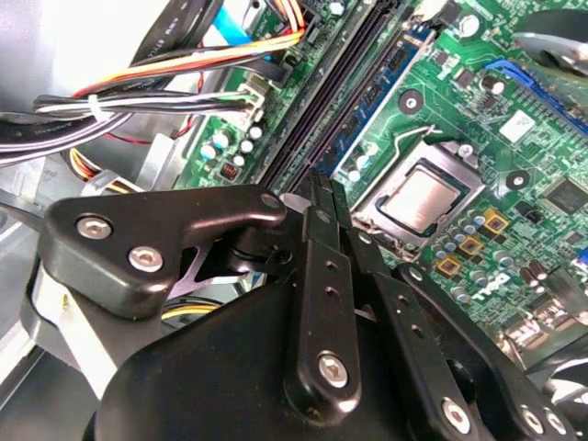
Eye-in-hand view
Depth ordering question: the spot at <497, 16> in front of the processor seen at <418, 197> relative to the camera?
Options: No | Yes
Yes

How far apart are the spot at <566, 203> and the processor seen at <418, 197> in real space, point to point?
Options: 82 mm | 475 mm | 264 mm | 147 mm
82 mm

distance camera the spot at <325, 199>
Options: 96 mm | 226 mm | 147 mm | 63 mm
147 mm

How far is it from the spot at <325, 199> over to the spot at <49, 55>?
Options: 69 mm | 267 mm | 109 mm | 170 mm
170 mm

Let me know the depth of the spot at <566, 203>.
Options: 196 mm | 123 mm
196 mm

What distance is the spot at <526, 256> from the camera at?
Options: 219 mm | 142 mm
219 mm

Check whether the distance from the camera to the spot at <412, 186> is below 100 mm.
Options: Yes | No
No

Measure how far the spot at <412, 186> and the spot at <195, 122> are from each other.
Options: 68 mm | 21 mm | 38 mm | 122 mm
122 mm

